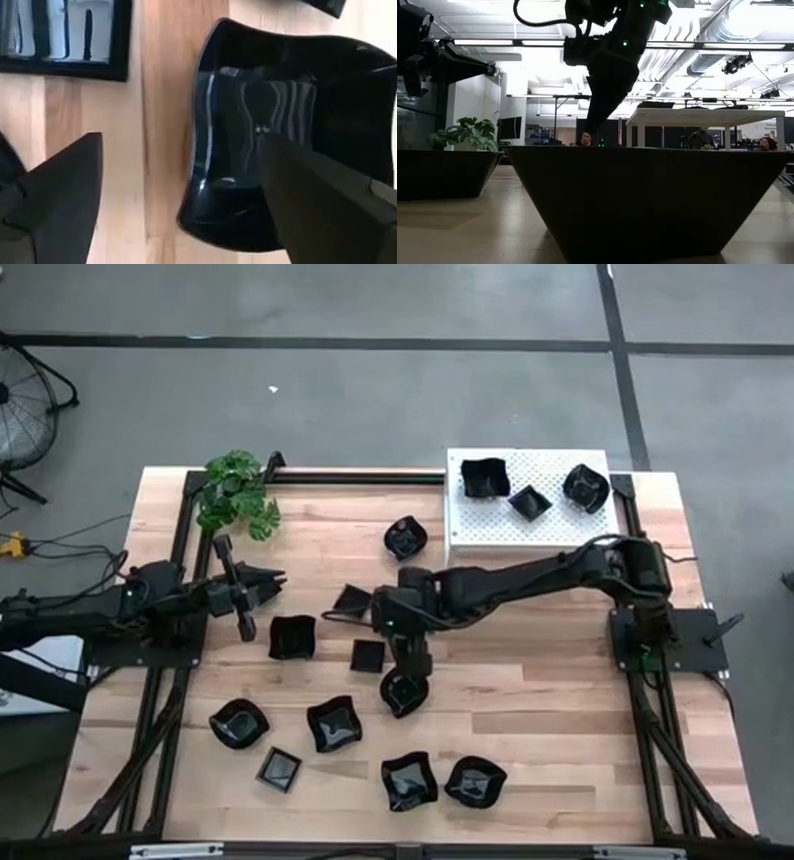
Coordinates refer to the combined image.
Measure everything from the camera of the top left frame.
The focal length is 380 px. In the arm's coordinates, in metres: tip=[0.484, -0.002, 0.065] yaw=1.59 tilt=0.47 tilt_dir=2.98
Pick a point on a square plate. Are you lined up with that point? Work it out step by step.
Square plate: pixel (59, 2)
Where the gripper would land: (161, 136)
Offset right in the picture ≈ -0.046 m
Offset up in the picture ≈ 0.059 m
Picture right, in the arm's axes = (cos(yaw), sin(yaw)) = (cos(1.59), sin(1.59)) = (-0.019, 1.000)
Picture up, in the arm's axes = (-sin(yaw), cos(yaw)) = (-1.000, -0.019)
Move = offset right × picture right + offset up × picture up = -0.046 × (-0.019, 1.000) + 0.059 × (-1.000, -0.019) = (-0.058, -0.047) m
Goal = tip + move = (0.484, -0.002) + (-0.058, -0.047) = (0.426, -0.049) m
Length of the move = √((-0.058)² + (-0.047)²) = 0.075 m
Lined up (within 0.02 m)? 0.075 ≥ 0.02, so no
